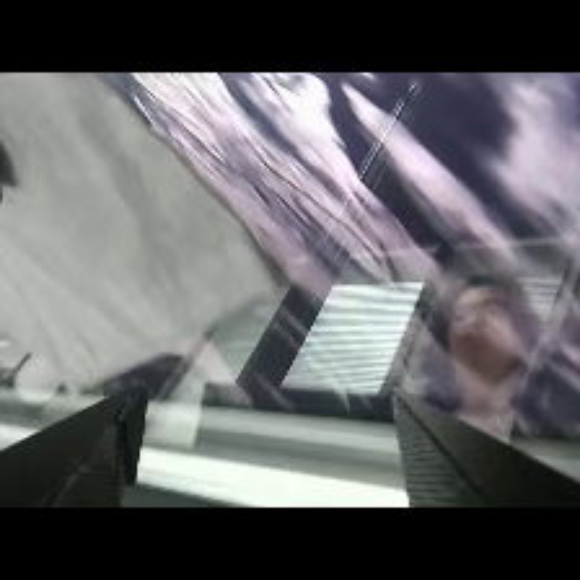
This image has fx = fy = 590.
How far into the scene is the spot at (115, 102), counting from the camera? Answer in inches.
About 8.3 in.
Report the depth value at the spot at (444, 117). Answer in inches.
The depth is 6.4 in.
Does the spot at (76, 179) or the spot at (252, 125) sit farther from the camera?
The farther one is the spot at (76, 179).
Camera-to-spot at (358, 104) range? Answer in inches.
The depth is 6.7 in.
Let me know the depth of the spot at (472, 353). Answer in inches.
Roughly 8.6 in from the viewpoint.
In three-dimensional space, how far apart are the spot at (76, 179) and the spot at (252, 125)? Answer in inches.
It's about 3.6 in.
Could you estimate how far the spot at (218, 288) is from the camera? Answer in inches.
It's about 10.1 in away.
